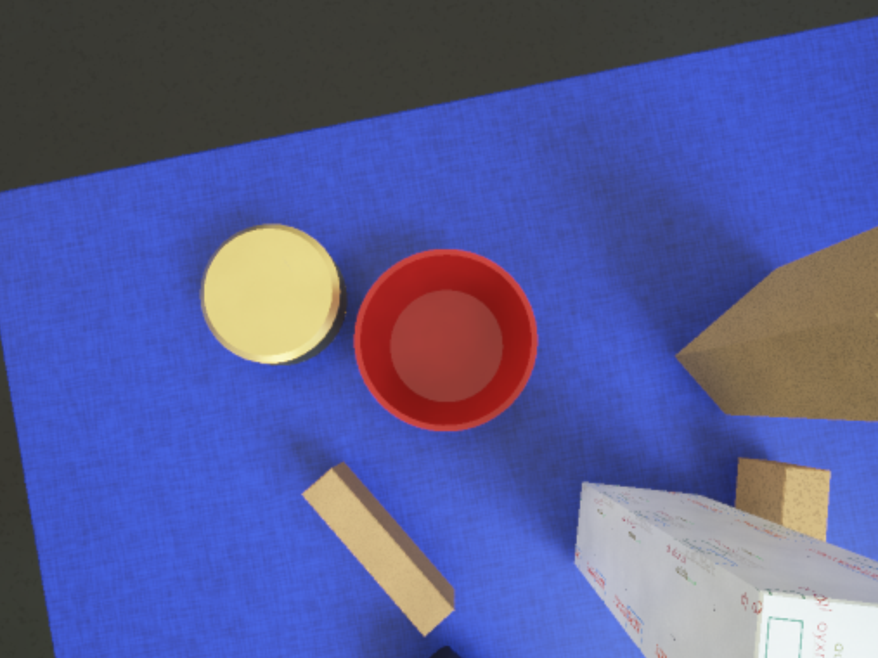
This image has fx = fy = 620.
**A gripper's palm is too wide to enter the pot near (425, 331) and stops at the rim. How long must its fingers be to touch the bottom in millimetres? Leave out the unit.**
40

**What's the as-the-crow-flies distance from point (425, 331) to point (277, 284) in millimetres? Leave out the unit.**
96

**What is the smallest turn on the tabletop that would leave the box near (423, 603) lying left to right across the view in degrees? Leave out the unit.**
49

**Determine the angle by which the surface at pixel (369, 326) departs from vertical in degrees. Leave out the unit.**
18

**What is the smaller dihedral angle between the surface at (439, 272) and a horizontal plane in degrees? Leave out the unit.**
70

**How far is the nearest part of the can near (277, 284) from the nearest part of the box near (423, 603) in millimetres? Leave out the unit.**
69

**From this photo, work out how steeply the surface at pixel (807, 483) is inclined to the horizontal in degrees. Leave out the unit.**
0

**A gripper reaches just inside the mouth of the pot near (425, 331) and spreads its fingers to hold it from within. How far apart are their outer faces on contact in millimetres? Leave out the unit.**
100

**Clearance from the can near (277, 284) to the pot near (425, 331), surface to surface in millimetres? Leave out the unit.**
17

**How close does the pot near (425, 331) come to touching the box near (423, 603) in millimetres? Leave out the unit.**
47

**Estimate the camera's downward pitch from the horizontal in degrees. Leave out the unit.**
83

